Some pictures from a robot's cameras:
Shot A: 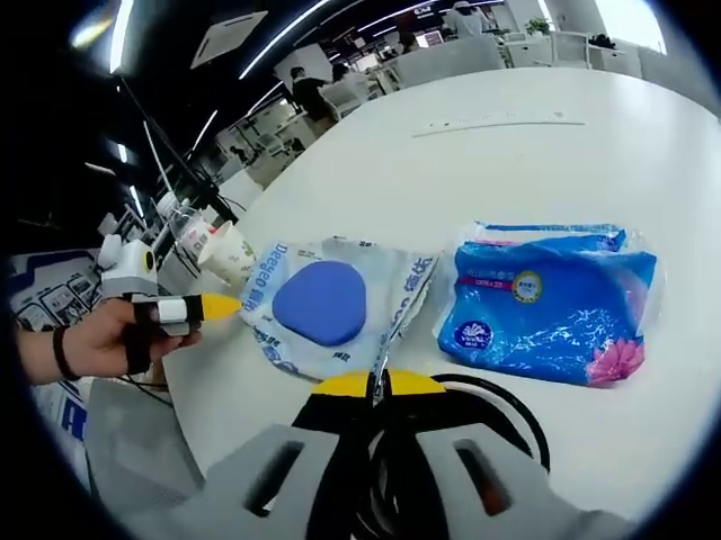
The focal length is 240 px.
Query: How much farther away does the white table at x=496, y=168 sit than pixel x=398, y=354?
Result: Around 68mm
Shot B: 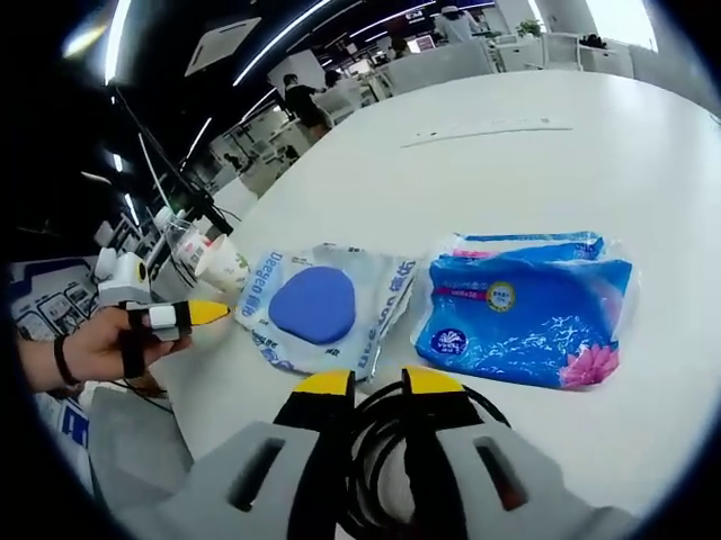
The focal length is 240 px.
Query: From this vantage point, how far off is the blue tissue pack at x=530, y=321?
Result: Around 114mm
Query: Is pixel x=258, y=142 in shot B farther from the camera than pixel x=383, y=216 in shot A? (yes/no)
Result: Yes
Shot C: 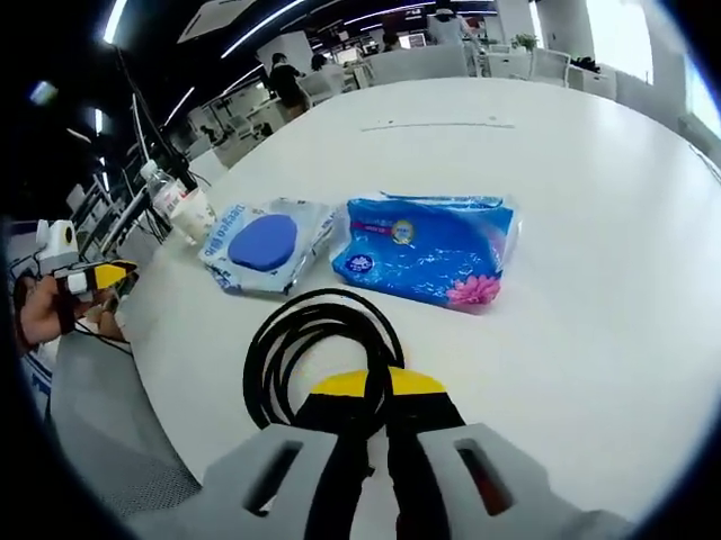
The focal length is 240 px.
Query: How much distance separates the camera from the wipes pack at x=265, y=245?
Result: Around 235mm
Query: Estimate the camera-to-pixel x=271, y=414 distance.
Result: Around 123mm
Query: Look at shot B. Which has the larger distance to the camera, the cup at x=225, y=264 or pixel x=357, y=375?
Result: The cup at x=225, y=264
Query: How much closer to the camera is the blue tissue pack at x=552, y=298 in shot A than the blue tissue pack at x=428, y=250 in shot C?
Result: 69mm
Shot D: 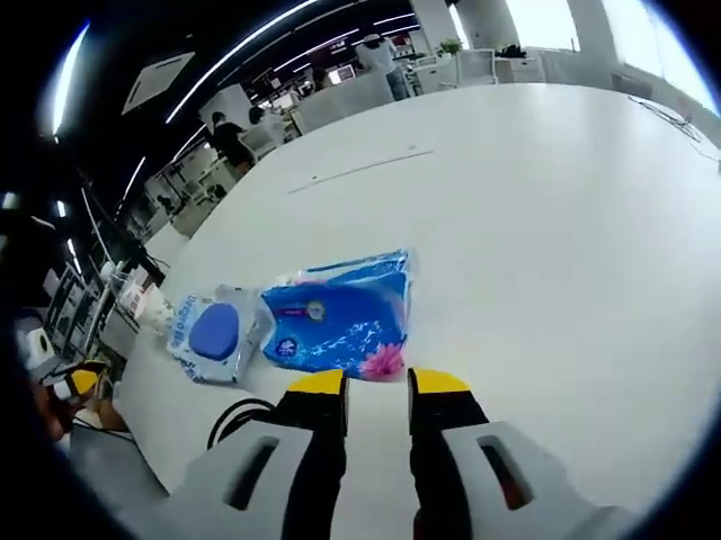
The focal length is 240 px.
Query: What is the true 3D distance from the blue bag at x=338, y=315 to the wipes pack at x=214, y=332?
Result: Around 171mm
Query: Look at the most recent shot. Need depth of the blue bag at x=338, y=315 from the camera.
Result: Around 182mm
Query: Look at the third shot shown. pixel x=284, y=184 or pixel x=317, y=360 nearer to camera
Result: Pixel x=317, y=360
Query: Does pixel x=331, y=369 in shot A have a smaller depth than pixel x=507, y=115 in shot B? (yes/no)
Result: Yes
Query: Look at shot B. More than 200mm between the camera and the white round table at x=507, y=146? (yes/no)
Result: Yes
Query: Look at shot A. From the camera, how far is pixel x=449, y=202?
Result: Around 213mm
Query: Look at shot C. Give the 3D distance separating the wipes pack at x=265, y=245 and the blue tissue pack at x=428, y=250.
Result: Around 168mm
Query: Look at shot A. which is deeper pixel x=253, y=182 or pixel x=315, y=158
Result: Pixel x=253, y=182
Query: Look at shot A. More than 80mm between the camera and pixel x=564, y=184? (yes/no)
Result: Yes
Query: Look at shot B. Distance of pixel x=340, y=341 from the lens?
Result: Around 172mm
